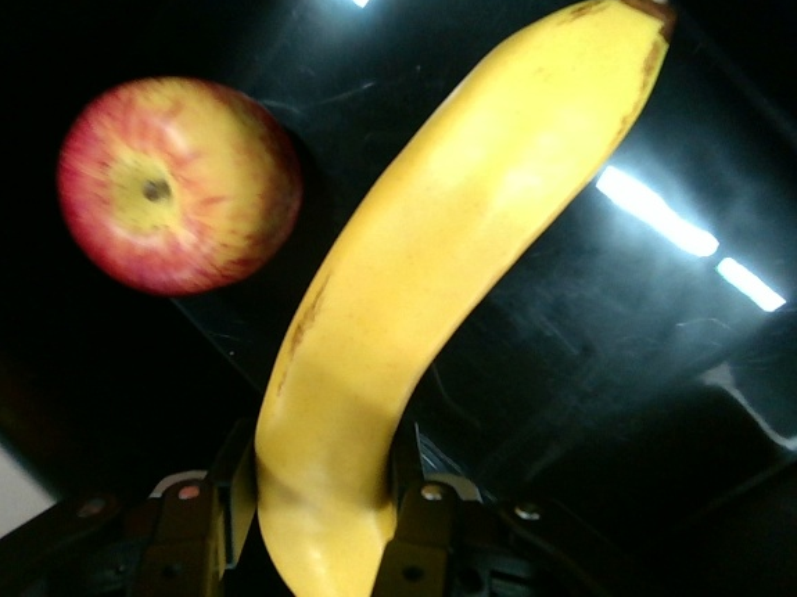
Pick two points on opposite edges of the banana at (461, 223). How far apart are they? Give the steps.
Physical size ≈ 16.0 cm
Opposite edges: (272, 560), (586, 2)
Size in pixels = √((586 − 272)² + (560 − 2)²) = 640 px
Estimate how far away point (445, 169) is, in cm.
11.5
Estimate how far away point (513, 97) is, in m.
0.11
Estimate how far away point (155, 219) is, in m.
0.16
